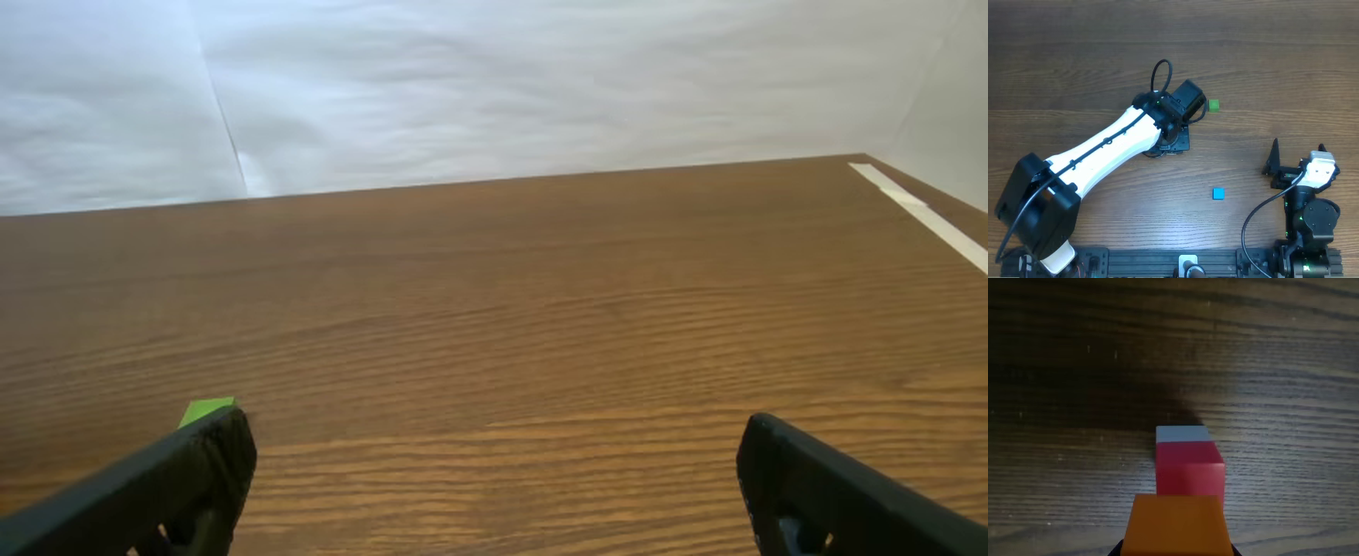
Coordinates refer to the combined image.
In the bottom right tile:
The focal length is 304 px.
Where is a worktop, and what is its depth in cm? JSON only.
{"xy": [1347, 390], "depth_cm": 15.8}
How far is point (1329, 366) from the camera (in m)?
0.153
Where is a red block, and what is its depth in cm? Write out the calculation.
Pixel: (1192, 469)
Opposite edges: (1156, 473), (1224, 473)
Size in pixels = 1224 - 1156 = 68 px
Physical size ≈ 2.5 cm
Distance = focal length × physical size / size in pixels = 304 × 2.5 / 68 = 11.2 cm
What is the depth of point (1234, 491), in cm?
17.4
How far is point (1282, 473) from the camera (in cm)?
17.2
